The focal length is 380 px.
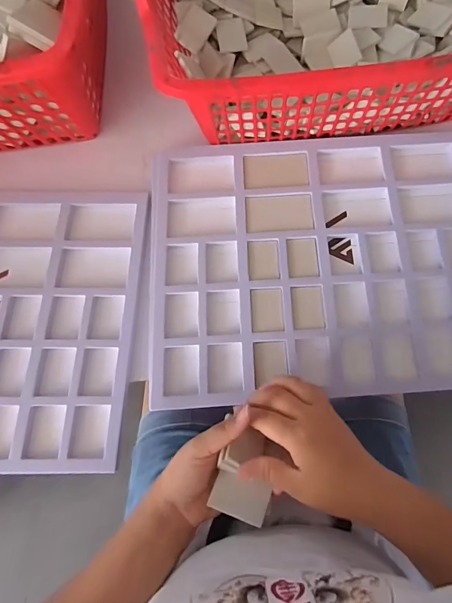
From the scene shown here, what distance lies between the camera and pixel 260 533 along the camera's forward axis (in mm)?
393

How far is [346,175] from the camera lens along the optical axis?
49.4cm

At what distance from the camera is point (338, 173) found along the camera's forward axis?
49.5cm

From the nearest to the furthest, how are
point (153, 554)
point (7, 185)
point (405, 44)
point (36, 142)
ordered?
point (153, 554) < point (405, 44) < point (36, 142) < point (7, 185)

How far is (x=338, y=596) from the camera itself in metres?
0.251

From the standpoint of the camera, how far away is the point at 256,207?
49.4 cm

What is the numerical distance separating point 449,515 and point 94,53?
69.7cm

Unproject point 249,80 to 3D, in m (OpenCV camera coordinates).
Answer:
(0.027, -0.239, 0.386)

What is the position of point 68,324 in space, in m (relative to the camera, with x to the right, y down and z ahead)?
(-0.188, 0.023, 0.501)

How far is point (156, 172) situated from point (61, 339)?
24.8 cm

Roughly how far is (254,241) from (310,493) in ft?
0.944

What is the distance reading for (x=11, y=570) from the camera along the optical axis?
1148 millimetres

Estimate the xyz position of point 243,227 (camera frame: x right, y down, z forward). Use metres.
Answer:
(0.027, -0.101, 0.491)

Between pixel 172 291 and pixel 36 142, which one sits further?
pixel 36 142

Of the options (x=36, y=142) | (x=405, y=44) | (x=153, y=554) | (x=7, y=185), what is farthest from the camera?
(x=7, y=185)

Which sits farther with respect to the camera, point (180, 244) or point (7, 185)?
point (7, 185)

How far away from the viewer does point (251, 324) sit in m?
0.460

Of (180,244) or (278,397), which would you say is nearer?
(278,397)

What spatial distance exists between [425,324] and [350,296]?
9.6 centimetres

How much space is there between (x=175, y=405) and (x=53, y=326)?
187 mm

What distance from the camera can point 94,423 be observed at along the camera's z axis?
1.607ft

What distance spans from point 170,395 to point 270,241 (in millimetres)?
220

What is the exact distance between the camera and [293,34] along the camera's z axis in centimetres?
51.3
